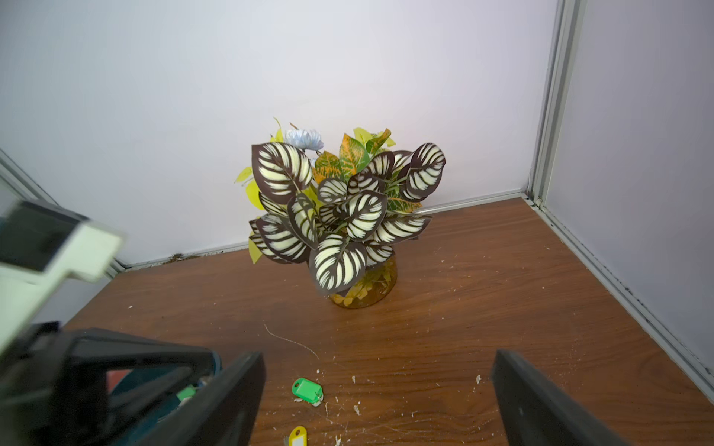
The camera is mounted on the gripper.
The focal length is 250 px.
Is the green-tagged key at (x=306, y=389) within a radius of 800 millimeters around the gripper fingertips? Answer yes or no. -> yes
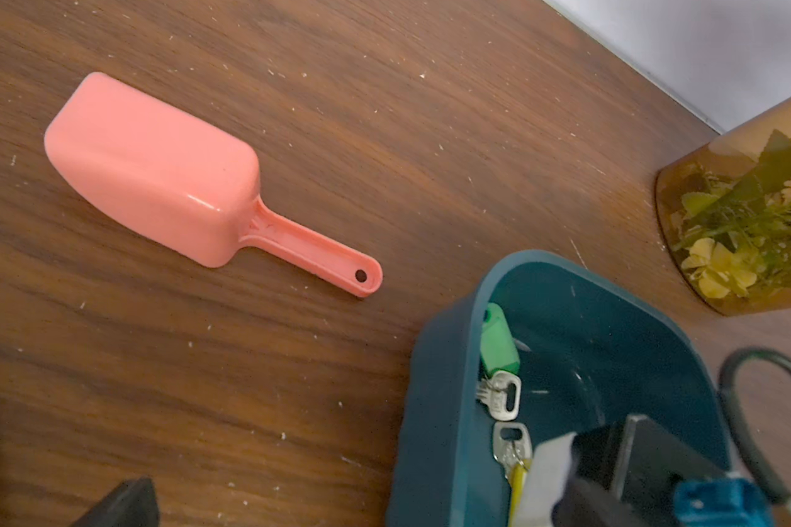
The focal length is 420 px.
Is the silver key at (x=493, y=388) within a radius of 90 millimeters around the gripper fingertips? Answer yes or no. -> no
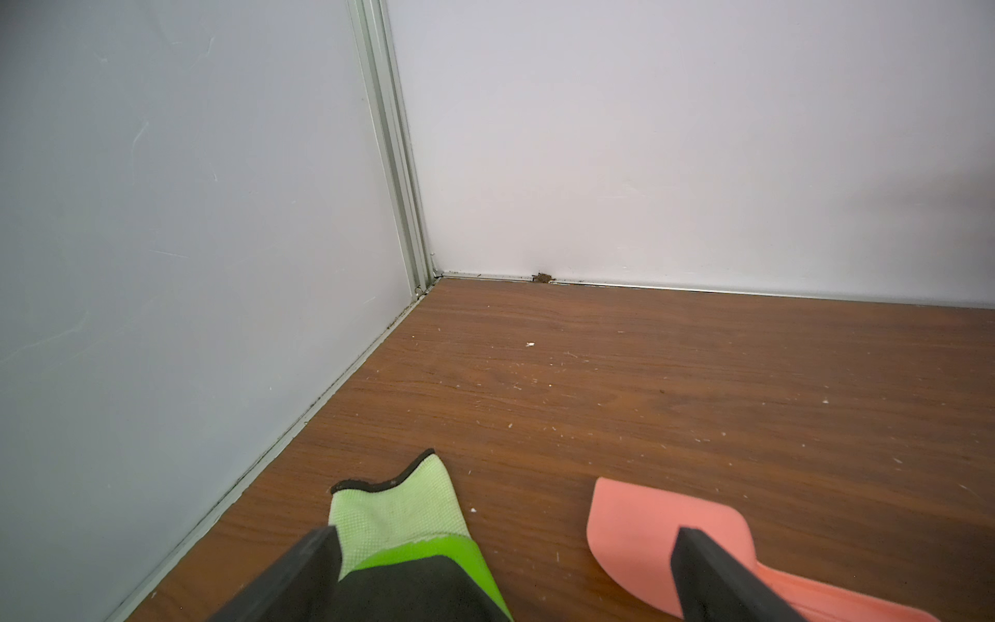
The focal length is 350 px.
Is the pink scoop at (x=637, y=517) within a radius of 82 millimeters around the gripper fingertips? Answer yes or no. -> no
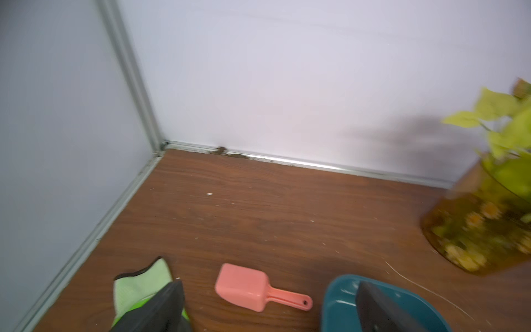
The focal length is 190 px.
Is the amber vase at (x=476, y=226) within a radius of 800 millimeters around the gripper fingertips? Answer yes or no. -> yes
